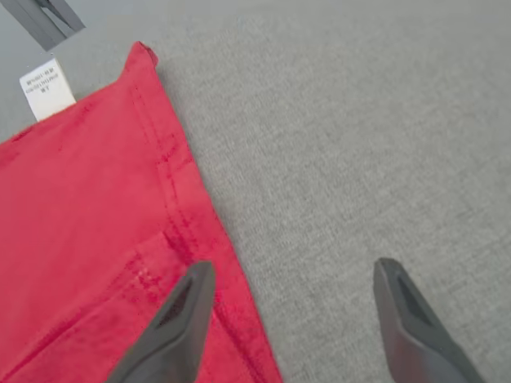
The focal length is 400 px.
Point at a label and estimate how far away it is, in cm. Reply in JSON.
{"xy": [47, 89], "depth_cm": 23.2}
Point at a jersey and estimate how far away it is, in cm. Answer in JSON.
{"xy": [11, 237], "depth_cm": 19.3}
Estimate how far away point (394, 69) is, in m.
0.18
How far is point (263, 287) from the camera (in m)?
0.14
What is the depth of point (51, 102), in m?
0.23
